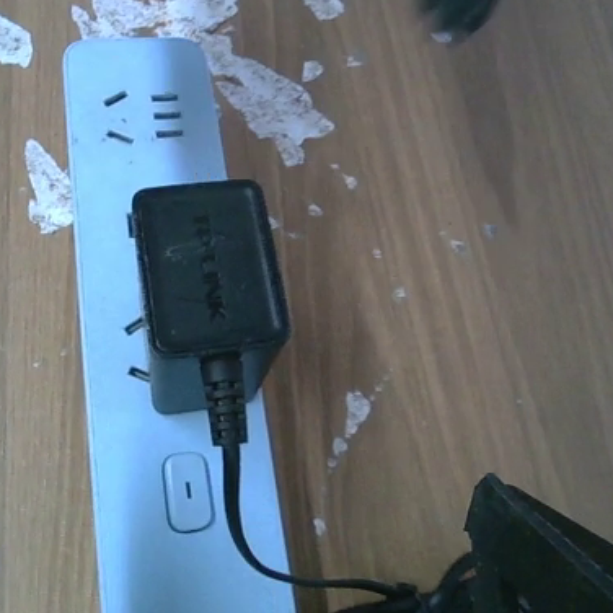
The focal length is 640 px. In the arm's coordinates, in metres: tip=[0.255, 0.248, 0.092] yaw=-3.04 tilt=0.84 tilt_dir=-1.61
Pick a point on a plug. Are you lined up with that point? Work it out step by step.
Plug: at (207, 255)
Going straight down, the gripper lands at: (194, 534)
Gap right in the picture ≈ -0.003 m
Gap up in the picture ≈ 0.048 m
Picture right, in the arm's axes = (cos(yaw), sin(yaw)) = (cos(-3.04), sin(-3.04)) = (-0.995, -0.101)
Picture up, in the arm's axes = (-sin(yaw), cos(yaw)) = (0.101, -0.995)
Move = gap right * picture right + gap up * picture up = -0.003 * (-0.995, -0.101) + 0.048 * (0.101, -0.995) = (0.008, -0.047) m
Goal = tip + move = (0.255, 0.248) + (0.008, -0.047) = (0.263, 0.201) m
Distance to move = sqrt(0.008^2 + (-0.047)^2) = 0.048 m
Lined up (within 0.02 m)? 0.048 >= 0.02, so no
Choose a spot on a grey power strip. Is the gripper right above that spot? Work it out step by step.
Grey power strip: at (185, 605)
Going straight down, the gripper lands at: (194, 534)
Gap right in the picture ≈ -0.002 m
Gap up in the picture ≈ -0.015 m
Picture right, in the arm's axes = (cos(yaw), sin(yaw)) = (cos(-3.04), sin(-3.04)) = (-0.995, -0.101)
Picture up, in the arm's axes = (-sin(yaw), cos(yaw)) = (0.101, -0.995)
Move = gap right * picture right + gap up * picture up = -0.002 * (-0.995, -0.101) + (-0.015) * (0.101, -0.995) = (0.000, 0.015) m
Goal = tip + move = (0.255, 0.248) + (0.000, 0.015) = (0.255, 0.263) m
Distance to move = sqrt(0.000^2 + 0.015^2) = 0.015 m
Lined up (within 0.02 m)? 0.015 < 0.02, so yes
